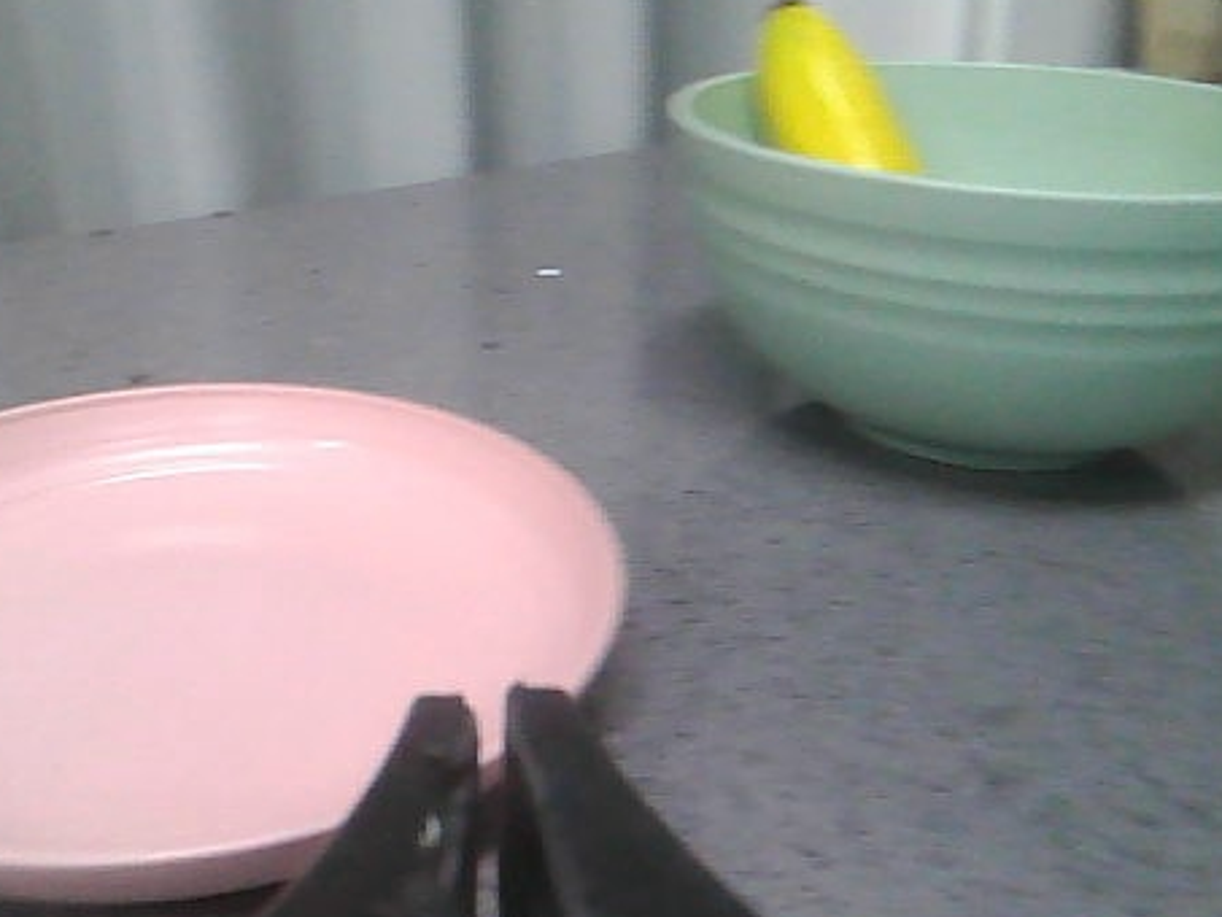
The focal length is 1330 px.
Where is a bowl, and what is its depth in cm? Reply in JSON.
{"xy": [1110, 244], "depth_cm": 31.5}
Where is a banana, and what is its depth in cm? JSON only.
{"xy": [821, 101], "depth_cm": 44.0}
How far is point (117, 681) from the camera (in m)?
0.295
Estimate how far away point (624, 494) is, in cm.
39.1
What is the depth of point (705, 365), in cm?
49.0
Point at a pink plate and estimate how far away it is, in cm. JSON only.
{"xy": [90, 648], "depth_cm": 30.6}
